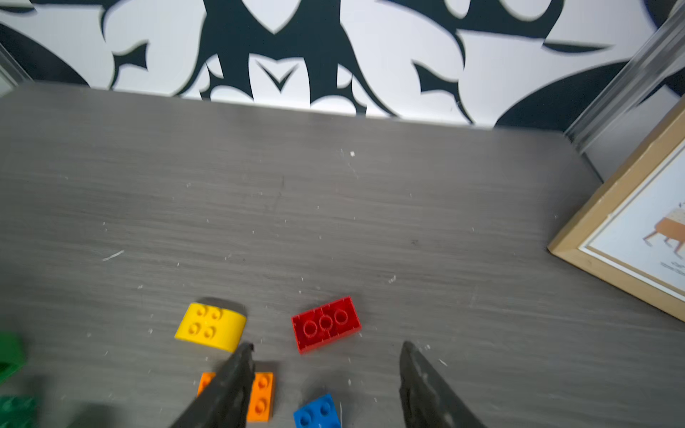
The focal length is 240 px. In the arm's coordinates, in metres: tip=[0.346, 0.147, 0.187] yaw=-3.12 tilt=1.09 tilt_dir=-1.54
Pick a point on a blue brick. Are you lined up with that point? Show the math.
Blue brick: at (318, 411)
Where the gripper would land if lowered straight down: (335, 381)
Error right in the image: about -0.013 m
Error up in the image: about -0.020 m
Image right, in the arm's axes = (cos(yaw), sin(yaw)) = (cos(-3.12), sin(-3.12)) = (-1.000, -0.022)
Image up, in the arm's axes = (-sin(yaw), cos(yaw)) = (0.022, -1.000)
Move = error right * image right + error up * image up = -0.013 * (-1.000, -0.022) + (-0.020) * (0.022, -1.000) = (0.013, 0.020) m
Goal = tip + move = (0.346, 0.147) + (0.013, 0.020) = (0.359, 0.167) m
Length of the move = sqrt(0.013^2 + 0.020^2) = 0.024 m
Lined up (within 0.02 m)? 0.024 >= 0.02, so no
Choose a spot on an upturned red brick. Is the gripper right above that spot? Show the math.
Upturned red brick: at (326, 324)
Where the gripper would land if lowered straight down: (335, 381)
Error right in the image: about -0.008 m
Error up in the image: about 0.043 m
Image right, in the arm's axes = (cos(yaw), sin(yaw)) = (cos(-3.12), sin(-3.12)) = (-1.000, -0.022)
Image up, in the arm's axes = (-sin(yaw), cos(yaw)) = (0.022, -1.000)
Move = error right * image right + error up * image up = -0.008 * (-1.000, -0.022) + 0.043 * (0.022, -1.000) = (0.009, -0.043) m
Goal = tip + move = (0.346, 0.147) + (0.009, -0.043) = (0.355, 0.104) m
Length of the move = sqrt(0.009^2 + (-0.043)^2) = 0.044 m
Lined up (within 0.02 m)? 0.044 >= 0.02, so no
